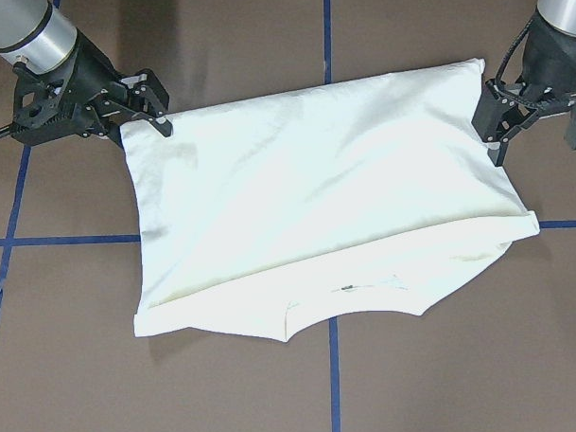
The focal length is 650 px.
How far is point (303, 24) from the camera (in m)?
0.963
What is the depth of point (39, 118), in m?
0.662
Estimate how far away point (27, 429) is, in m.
0.723
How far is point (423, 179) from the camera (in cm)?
85.7
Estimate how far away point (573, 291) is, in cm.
81.5
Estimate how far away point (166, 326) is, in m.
0.748
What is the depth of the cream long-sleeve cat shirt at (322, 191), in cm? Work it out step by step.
Endpoints: (304, 87), (340, 295)
Real size: about 28.7 cm
Size in the image = sqrt((340 - 304)^2 + (295 - 87)^2) = 211 px
Distance from the camera = focal length * real size / size in the image = 650 * 28.7 / 211 = 88.4 cm
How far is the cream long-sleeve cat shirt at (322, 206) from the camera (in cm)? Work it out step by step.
Endpoints: (137, 238), (507, 174)
Real size: about 47.9 cm
Size in the image = sqrt((507 - 137)^2 + (238 - 174)^2) = 375 px
Distance from the camera = focal length * real size / size in the image = 650 * 47.9 / 375 = 83.0 cm
